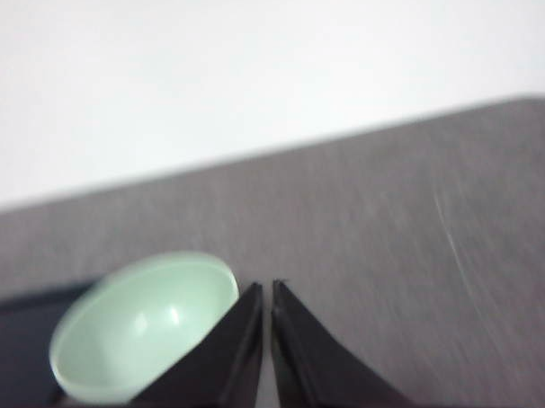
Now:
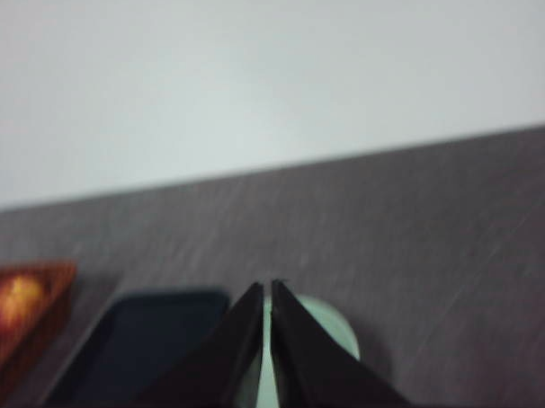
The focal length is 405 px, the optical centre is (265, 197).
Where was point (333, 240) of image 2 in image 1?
[227, 223]
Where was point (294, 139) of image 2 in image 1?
[191, 145]
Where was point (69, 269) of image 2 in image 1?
out of view
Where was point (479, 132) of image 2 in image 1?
[358, 132]
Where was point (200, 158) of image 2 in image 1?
[92, 169]
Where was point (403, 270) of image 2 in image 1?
[291, 237]
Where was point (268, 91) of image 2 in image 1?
[161, 95]
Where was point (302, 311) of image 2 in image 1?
on the gripper
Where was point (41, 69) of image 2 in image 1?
out of view
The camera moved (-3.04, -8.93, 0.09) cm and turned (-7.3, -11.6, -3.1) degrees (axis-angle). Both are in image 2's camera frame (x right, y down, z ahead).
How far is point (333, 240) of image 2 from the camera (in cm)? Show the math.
In image 1: (227, 223)
Lens distortion: small
Corrected for the turn = (227, 223) rotated by (7.3, 11.6, 3.1) degrees = (309, 171)
Disparity in y = 171 − 240 = -69 px
Pixels from centre = 171 − 197 = -26 px
Depth = (focal length × move down − pixels from centre × move ahead) / disparity = (405 × (-8.93) − (-26) × 0.09) / (-69) = (-3616.65 − (-2.34)) / (-69) = -3614.31 / (-69) = 52.4 cm
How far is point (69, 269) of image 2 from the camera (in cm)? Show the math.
In image 1: out of view, so can't triangulate
Estimated depth ≈ 51.7 cm
